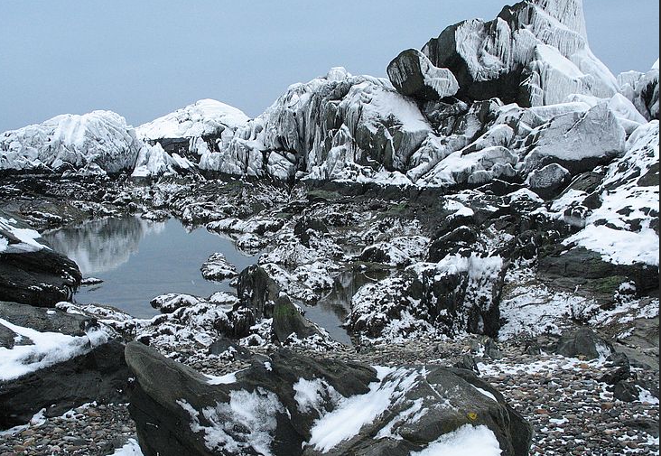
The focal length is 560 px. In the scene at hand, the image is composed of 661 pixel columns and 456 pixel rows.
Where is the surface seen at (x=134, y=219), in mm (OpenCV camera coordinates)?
(-17785, -743, 50719)

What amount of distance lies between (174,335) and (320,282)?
949 centimetres

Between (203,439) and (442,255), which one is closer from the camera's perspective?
(203,439)

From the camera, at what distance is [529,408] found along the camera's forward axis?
30.4 ft

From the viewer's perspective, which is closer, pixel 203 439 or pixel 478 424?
pixel 478 424

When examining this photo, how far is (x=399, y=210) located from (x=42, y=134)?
48012 millimetres

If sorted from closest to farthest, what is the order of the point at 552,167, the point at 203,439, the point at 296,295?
the point at 203,439, the point at 296,295, the point at 552,167

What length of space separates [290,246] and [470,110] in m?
25.0

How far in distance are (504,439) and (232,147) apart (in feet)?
229

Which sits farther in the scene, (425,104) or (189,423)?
(425,104)

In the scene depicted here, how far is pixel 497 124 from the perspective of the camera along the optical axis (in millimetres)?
43943

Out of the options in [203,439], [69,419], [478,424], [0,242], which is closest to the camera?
[478,424]

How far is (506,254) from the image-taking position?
22893 millimetres

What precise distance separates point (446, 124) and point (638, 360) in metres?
38.8

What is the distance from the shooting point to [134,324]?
17.2 metres

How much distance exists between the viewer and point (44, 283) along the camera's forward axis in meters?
19.2

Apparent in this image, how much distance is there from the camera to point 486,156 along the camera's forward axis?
3899 centimetres

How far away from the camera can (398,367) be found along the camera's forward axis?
7.28 metres

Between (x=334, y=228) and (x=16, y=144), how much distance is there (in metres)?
44.3

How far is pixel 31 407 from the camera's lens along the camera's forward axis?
943 centimetres

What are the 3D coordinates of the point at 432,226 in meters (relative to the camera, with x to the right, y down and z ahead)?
(6.03, -0.11, 32.79)

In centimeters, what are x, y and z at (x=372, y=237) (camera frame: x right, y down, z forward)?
(259, 55, 3441)

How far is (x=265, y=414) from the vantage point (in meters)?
6.88
